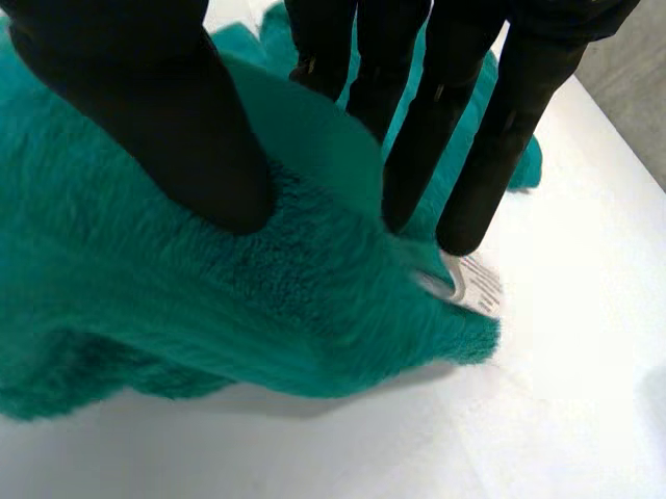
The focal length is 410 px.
[INFO] pixel (356, 105) distance to camera (inches): 6
[INFO] pixel (624, 457) depth estimate (inches): 10
[INFO] viewer distance to pixel (647, 398) (inches): 11
[INFO] nearer the camera, pixel (607, 388) or pixel (609, 103): pixel (607, 388)
[INFO] pixel (565, 311) depth (inches): 11
